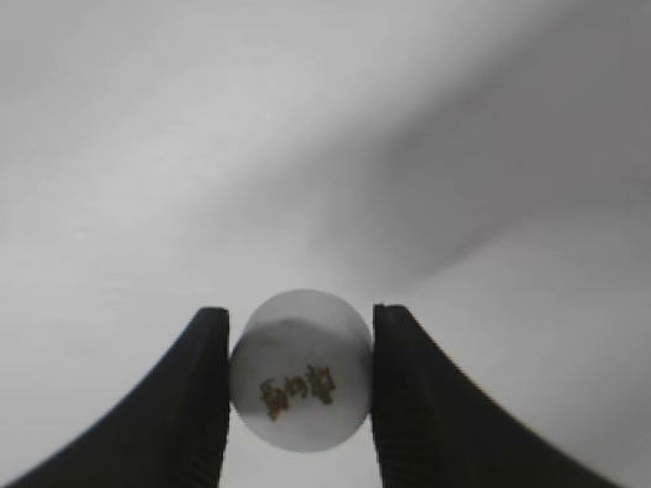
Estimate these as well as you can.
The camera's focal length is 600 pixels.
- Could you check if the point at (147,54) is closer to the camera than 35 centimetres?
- yep
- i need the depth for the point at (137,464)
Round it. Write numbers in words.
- seven centimetres
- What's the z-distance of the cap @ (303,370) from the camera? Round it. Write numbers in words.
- twelve centimetres
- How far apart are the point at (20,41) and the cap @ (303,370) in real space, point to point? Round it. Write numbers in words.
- eleven centimetres
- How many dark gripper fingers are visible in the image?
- Two fingers
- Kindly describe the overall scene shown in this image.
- The view looks past two dark gripper fingers, with a pale, round object bearing brown markings positioned between them. The background is a plain, light grey surface that is out of focus, with a soft, darker shadow extending across the upper right.
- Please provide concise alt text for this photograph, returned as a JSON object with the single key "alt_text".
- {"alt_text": "A pale round object with brown markings between two dark gripper fingers, against a blurred light grey background."}
